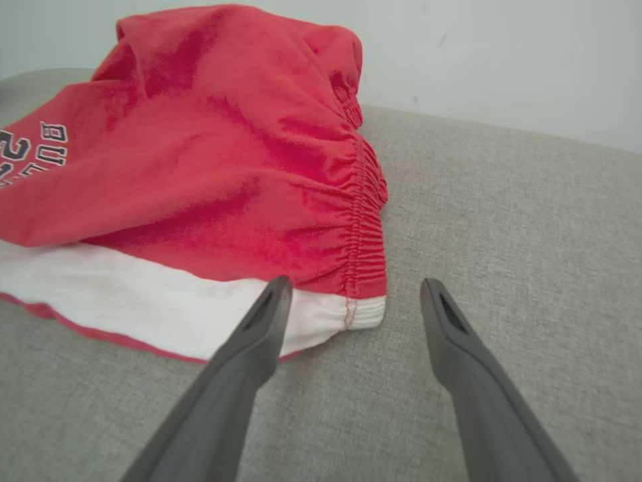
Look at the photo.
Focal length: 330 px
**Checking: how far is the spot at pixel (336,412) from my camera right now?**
About 121 mm.

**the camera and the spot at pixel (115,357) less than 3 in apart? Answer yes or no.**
No.

